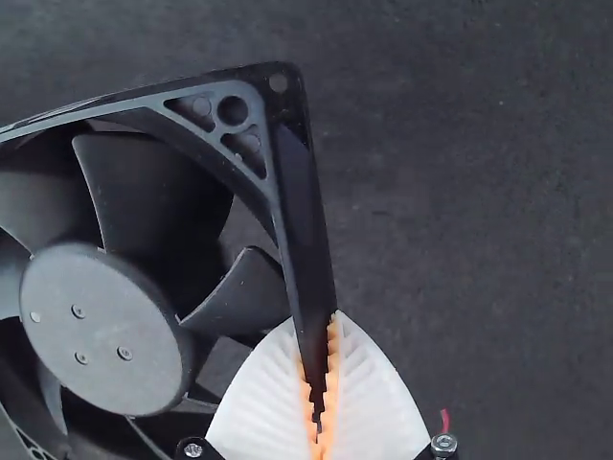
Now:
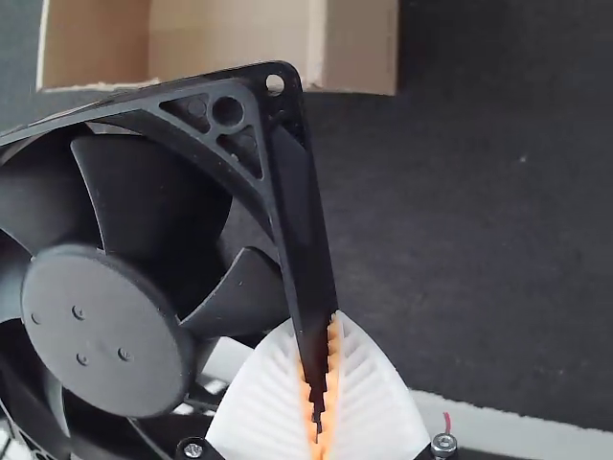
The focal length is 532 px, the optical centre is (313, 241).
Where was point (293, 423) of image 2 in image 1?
moved
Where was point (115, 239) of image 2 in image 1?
moved
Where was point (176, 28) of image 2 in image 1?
out of view
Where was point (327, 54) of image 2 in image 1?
out of view
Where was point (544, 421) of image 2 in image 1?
out of view
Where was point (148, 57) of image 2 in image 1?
out of view
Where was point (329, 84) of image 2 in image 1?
out of view
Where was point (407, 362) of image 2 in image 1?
out of view
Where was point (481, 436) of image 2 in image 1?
out of view
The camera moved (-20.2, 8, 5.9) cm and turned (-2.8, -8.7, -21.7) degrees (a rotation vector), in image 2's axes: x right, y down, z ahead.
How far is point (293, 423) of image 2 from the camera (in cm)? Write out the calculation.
Same point in image 1: it moved, so can't triangulate
Depth ≈ 11.3 cm
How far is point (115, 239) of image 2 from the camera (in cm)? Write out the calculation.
Same point in image 1: it moved, so can't triangulate
Depth ≈ 12.4 cm
